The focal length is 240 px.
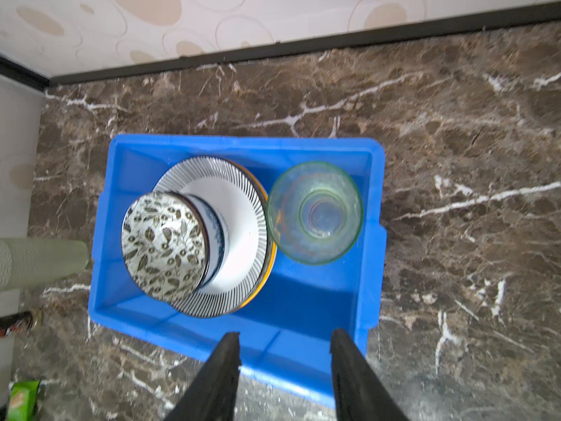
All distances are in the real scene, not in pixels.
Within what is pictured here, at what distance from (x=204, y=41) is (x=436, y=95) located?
0.379 metres

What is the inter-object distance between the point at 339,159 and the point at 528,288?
0.250 meters

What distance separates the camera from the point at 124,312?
335 mm

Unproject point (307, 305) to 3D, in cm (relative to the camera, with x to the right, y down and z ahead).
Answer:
(3.8, 12.4, 32.7)

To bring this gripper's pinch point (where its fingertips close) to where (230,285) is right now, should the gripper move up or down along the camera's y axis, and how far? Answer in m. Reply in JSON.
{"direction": "down", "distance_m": 0.047}

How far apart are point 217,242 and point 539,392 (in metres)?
0.381

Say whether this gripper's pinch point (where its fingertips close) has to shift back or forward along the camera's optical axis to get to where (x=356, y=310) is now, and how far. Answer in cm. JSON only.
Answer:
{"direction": "forward", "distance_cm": 13.4}

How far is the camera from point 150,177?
391mm

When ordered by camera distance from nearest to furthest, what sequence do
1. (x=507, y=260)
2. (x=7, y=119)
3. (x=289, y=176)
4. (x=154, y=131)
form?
(x=289, y=176)
(x=507, y=260)
(x=154, y=131)
(x=7, y=119)

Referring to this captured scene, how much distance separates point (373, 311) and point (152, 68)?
0.548 meters

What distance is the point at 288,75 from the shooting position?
1.186ft

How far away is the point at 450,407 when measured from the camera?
274mm

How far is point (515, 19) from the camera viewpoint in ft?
0.916

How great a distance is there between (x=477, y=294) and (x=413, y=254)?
0.077 m

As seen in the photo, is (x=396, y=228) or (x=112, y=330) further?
(x=112, y=330)

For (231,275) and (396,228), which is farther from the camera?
(231,275)

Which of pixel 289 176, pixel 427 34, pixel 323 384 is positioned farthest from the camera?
pixel 427 34

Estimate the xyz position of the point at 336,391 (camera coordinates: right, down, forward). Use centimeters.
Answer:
(2.0, 6.2, 8.6)

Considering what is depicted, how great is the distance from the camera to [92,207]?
1.585ft

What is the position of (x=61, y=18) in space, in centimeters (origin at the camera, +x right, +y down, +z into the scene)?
(-36.4, -29.9, 39.8)

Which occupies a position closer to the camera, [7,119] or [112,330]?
[112,330]

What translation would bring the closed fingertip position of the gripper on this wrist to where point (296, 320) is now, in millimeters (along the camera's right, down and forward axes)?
(22, 94, 236)

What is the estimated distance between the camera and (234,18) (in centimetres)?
36.3

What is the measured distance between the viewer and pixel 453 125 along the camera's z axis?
0.287 metres

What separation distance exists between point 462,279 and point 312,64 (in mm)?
336

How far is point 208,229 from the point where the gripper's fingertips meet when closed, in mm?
182

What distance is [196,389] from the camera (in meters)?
0.065
